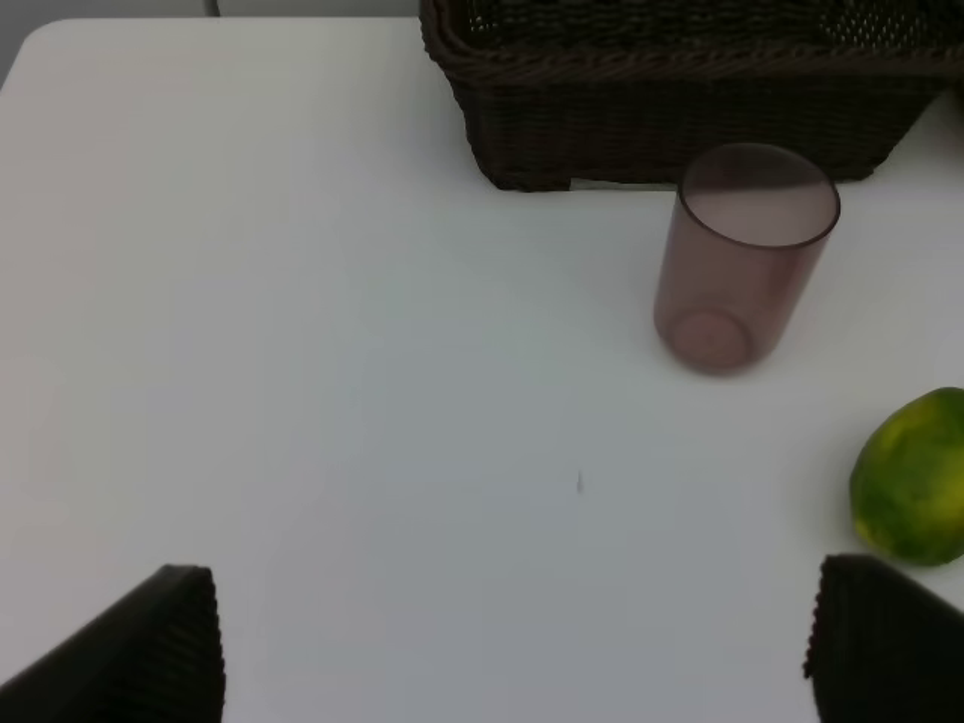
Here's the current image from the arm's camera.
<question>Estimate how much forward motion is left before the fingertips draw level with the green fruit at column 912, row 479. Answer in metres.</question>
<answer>0.198 m</answer>
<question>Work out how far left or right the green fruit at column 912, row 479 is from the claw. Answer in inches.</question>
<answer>Right by 6.1 in</answer>
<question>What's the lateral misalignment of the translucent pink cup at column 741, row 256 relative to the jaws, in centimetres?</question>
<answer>Right by 10.0 cm</answer>
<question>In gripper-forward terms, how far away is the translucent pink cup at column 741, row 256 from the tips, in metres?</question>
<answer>0.257 m</answer>
